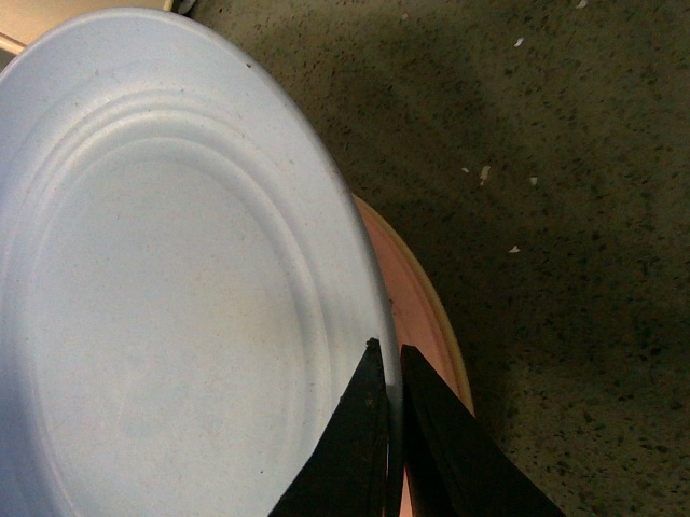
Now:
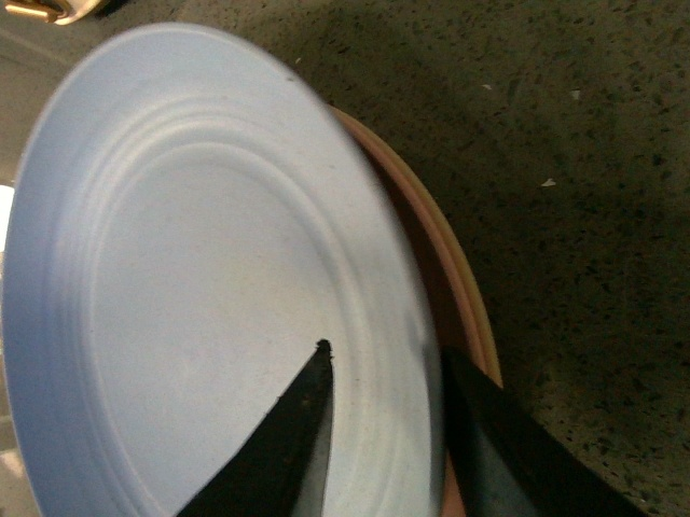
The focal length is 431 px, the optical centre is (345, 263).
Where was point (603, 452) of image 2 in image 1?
[561, 474]
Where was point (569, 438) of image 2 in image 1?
[535, 462]
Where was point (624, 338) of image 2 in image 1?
[575, 378]
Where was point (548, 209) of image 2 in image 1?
[514, 271]
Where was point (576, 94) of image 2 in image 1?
[534, 180]
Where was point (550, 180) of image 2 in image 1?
[515, 247]
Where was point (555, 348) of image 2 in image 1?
[522, 386]
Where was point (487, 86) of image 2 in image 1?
[466, 170]
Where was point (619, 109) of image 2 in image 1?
[566, 194]
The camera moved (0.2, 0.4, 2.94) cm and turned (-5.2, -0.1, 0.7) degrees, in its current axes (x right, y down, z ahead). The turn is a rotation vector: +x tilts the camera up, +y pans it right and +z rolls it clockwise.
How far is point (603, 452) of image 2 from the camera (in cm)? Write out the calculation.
In image 1: (561, 474)
Lens distortion: small
With the camera's turn undone = (561, 474) rotated by (5.2, 0.1, -0.7) degrees = (556, 425)
Disparity in x = 556 - 603 = -47 px
Pixels from centre = 556 - 345 = 211 px
Depth = (focal length * move right - pixels from centre * move ahead) / disparity = (431 * 0.2 - 211 * 2.94) / (-47) = (86.2 - 620.34) / (-47) = -534.14 / (-47) = 11.4 cm
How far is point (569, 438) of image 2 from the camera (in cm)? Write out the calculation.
In image 1: (535, 462)
Lens distortion: small
With the camera's turn undone = (535, 462) rotated by (5.2, 0.1, -0.7) degrees = (531, 414)
Disparity in x = 531 - 569 = -38 px
Pixels from centre = 531 - 345 = 186 px
Depth = (focal length * move right - pixels from centre * move ahead) / disparity = (431 * 0.2 - 186 * 2.94) / (-38) = (86.2 - 546.84) / (-38) = -460.64 / (-38) = 12.1 cm
